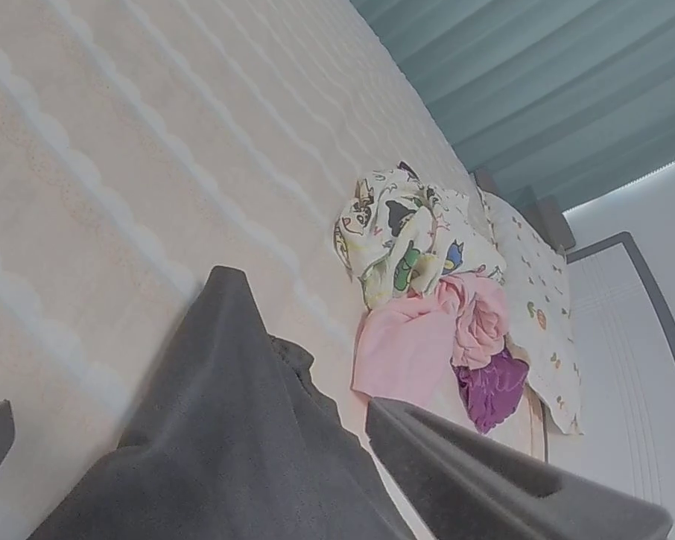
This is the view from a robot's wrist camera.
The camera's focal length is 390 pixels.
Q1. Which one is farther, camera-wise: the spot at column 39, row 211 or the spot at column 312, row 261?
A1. The spot at column 312, row 261

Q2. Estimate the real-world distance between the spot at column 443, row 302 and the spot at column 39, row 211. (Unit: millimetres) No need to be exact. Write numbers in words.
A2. Three hundred seventy-four millimetres

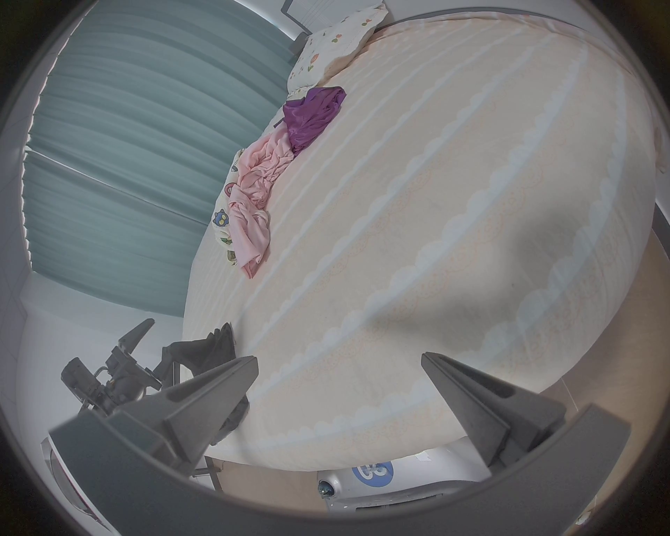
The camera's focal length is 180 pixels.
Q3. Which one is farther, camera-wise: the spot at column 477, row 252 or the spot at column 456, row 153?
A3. The spot at column 456, row 153

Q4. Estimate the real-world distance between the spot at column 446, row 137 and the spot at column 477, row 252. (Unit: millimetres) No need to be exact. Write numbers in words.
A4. One hundred twenty-five millimetres

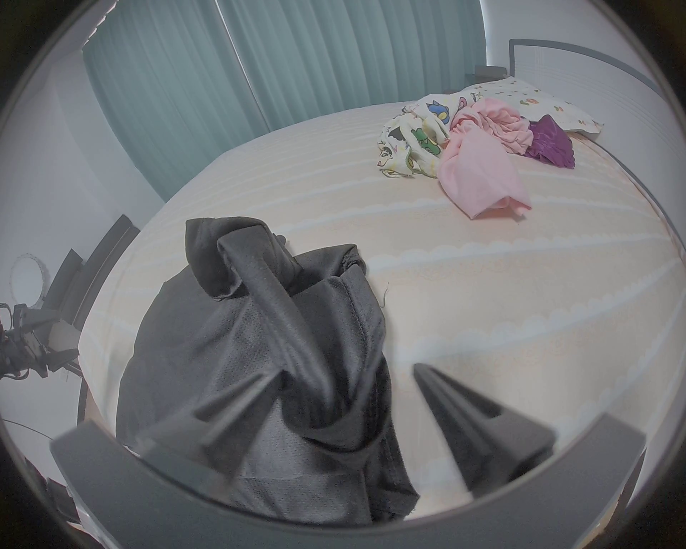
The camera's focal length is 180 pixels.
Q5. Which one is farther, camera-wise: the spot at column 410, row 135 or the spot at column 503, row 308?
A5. The spot at column 410, row 135

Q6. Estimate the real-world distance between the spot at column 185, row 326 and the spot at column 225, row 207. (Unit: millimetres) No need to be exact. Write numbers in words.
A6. Two hundred seventy-nine millimetres

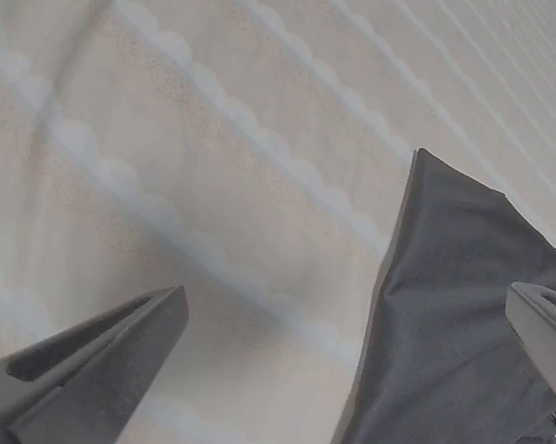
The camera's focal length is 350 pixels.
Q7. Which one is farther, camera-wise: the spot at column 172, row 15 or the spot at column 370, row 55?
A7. The spot at column 370, row 55

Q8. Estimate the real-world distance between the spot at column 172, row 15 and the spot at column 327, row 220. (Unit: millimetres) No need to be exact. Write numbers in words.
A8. One hundred sixty-one millimetres

